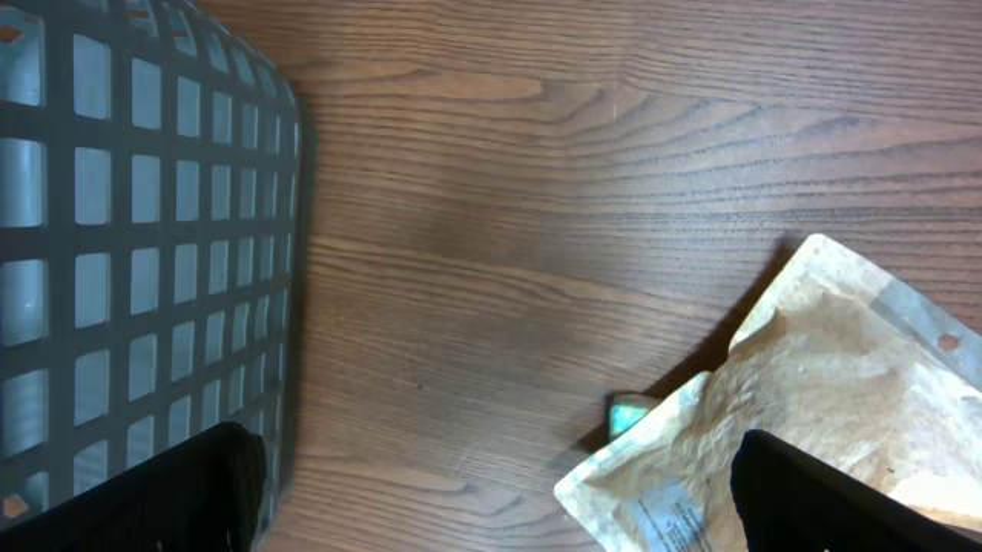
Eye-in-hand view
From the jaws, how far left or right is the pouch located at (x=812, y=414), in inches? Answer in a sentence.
That's 5.9 in right.
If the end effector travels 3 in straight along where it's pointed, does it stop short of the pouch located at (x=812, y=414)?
yep
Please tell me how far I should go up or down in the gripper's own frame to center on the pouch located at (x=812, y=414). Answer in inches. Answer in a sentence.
Shift 3.5 in down.
